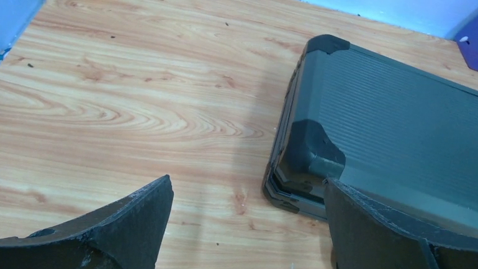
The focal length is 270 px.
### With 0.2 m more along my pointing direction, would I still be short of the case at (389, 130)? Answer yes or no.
no

